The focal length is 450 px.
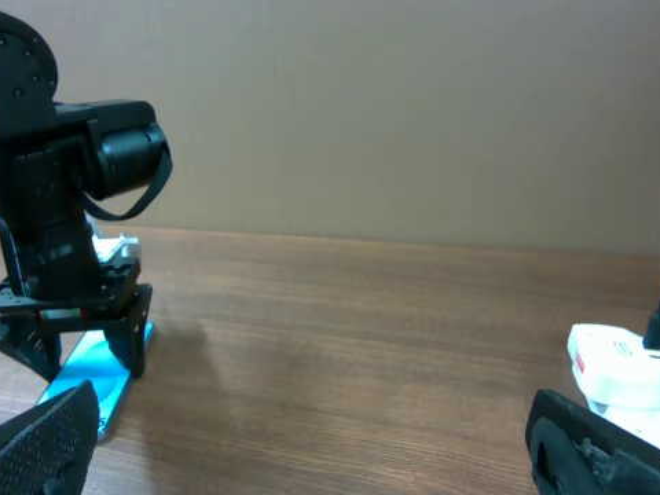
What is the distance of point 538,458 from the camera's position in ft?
0.30

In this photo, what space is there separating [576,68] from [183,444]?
0.55 m

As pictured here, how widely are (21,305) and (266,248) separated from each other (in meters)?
0.34

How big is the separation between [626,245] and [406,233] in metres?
0.28

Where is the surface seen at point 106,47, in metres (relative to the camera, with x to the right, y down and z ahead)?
(-0.307, -0.275, 0.596)

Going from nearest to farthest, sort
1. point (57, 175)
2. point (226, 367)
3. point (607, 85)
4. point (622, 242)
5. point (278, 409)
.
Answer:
point (57, 175) < point (278, 409) < point (226, 367) < point (607, 85) < point (622, 242)

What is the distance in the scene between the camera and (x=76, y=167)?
298 millimetres

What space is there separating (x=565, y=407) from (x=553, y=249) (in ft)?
1.86

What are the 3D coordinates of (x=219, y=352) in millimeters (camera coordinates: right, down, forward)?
(-104, 98, 414)

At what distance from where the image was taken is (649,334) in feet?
1.04

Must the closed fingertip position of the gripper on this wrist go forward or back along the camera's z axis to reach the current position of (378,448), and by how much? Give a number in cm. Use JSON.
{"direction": "forward", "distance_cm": 21.8}

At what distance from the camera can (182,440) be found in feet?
1.05

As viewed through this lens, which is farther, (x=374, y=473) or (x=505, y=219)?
(x=505, y=219)

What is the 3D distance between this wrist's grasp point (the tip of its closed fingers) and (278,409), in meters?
0.27

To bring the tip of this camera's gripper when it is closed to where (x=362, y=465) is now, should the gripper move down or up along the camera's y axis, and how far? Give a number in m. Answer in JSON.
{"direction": "down", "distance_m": 0.112}

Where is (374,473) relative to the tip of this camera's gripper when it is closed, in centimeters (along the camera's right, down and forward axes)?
(3.3, 11.5, 19.9)

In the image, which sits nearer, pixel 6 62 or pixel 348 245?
pixel 6 62

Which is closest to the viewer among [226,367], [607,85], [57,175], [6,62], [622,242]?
[6,62]

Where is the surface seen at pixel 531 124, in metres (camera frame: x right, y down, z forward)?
(0.239, -0.146, 0.537)

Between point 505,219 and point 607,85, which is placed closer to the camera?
point 607,85

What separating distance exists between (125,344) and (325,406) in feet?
0.53

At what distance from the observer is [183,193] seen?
0.67 m

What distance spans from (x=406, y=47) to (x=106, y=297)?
0.43 metres

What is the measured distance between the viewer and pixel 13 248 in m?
0.30

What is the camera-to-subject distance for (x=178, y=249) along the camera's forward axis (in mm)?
623

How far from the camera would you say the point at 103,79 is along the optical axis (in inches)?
24.27

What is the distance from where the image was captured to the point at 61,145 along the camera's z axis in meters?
0.28
